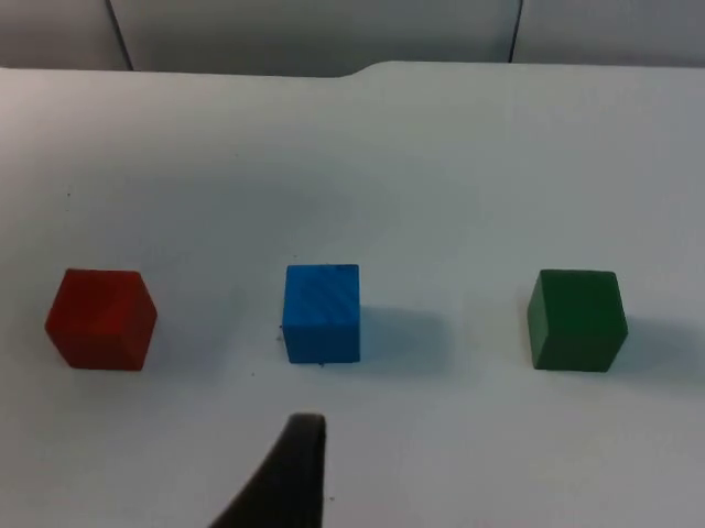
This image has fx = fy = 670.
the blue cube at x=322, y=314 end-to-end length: 6.9 cm
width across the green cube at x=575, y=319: 6.9 cm
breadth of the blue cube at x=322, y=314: 4.9 cm
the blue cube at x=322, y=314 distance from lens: 42.8 cm
